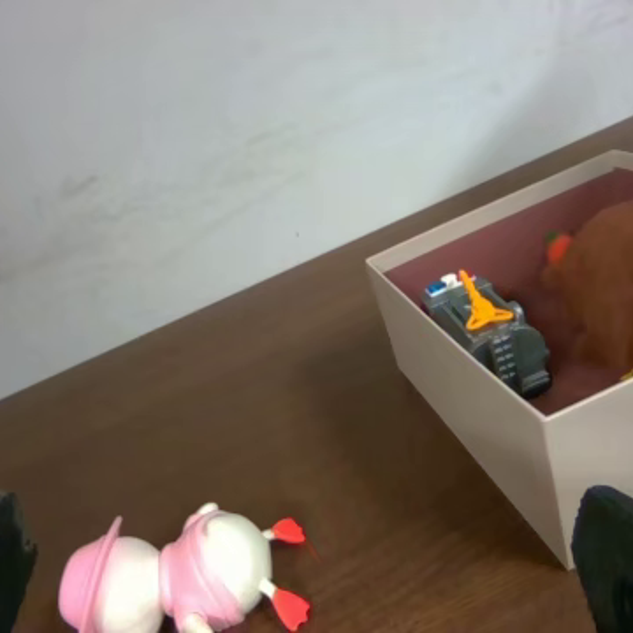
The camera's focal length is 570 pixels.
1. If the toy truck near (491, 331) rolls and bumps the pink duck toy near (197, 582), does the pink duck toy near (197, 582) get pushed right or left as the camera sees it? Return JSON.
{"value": "left"}
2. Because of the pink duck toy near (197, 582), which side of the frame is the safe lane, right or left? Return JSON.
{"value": "right"}
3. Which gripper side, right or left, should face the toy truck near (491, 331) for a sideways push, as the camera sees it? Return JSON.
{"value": "right"}
